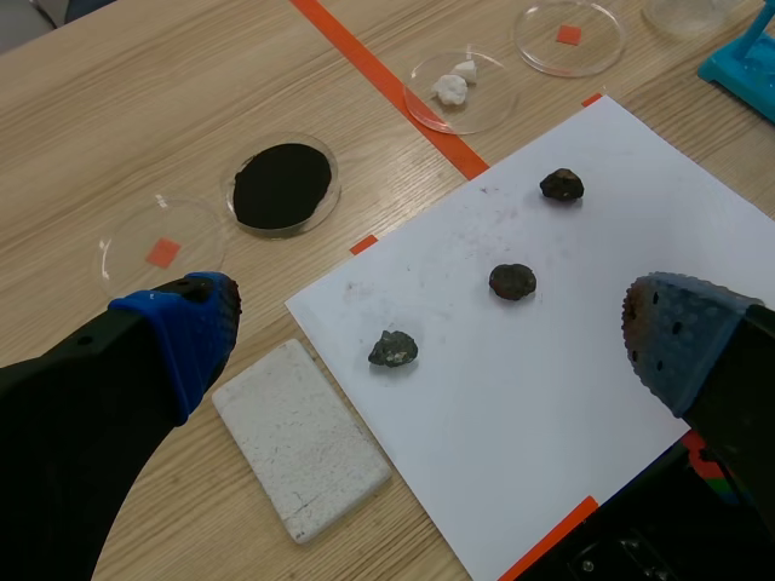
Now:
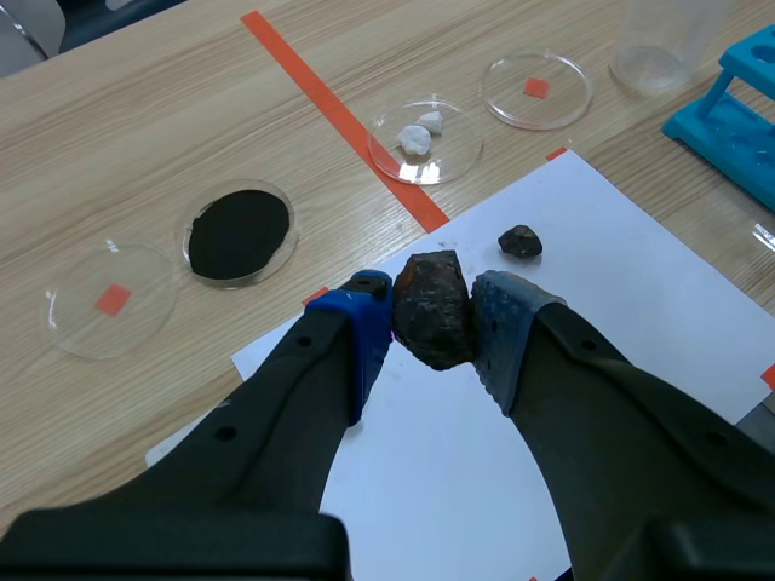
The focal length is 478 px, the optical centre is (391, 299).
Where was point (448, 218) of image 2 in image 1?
[488, 165]
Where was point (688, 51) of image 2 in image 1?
out of view
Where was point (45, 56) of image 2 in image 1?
[53, 23]
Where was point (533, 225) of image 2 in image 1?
[573, 169]
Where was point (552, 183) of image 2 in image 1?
[589, 128]
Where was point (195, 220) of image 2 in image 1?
[237, 175]
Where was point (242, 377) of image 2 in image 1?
[297, 321]
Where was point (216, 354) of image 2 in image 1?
[269, 301]
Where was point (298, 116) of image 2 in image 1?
[331, 70]
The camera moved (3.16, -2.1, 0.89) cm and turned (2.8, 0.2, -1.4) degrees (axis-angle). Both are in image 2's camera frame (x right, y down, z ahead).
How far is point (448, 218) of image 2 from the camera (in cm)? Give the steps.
Same point in image 1: (488, 165)
Lens distortion: small
With the camera's turn undone = (488, 165) rotated by (-2.8, -0.2, 1.4) degrees = (488, 192)
Parallax in x = 488 - 448 = 40 px
Pixels from centre = 488 - 391 = 97 px
Depth = (focal length × move right - pixels from centre × move ahead) / parallax = (478 × 3.16 - 97 × 0.89) / 40 = (1510.48 - 86.33) / 40 = 1424.15 / 40 = 35.6 cm
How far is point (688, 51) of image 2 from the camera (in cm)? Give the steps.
Same point in image 1: out of view, so can't triangulate
Estimated depth ≈ 37.7 cm
